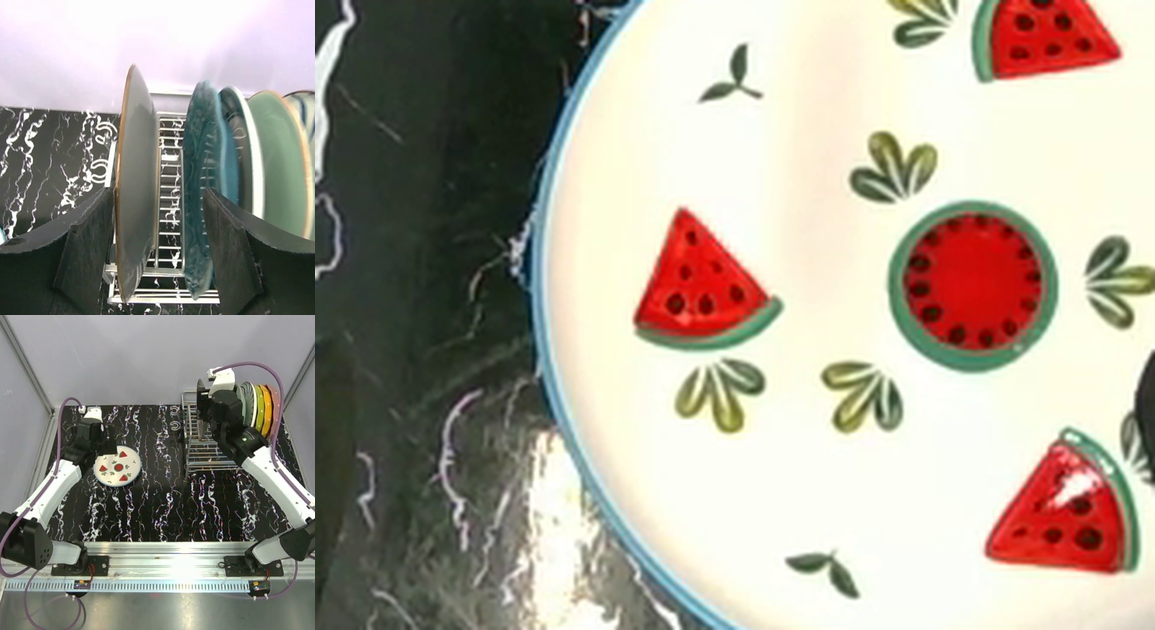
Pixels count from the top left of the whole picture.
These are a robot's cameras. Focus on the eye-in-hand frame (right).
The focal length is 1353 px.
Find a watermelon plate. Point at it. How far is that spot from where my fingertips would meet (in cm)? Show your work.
Where the fingertips would meet: at (759, 385), depth ~ 14.9 cm
Watermelon plate: at (962, 275), depth ~ 33.4 cm
Forward = object depth - fingertip depth = 33.4 - 14.9 = 18.5 cm
Right of the fingertips ~ 4.8 cm
Down from the fingertips ~ -0.3 cm
Total distance = sqrt(forward**2 + right**2 + down**2) = sqrt(18.5**2 + 4.8**2 + (-0.3)**2) = 19.1 cm
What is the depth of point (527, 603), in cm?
33.8
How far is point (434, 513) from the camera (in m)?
0.341
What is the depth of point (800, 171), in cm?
33.8
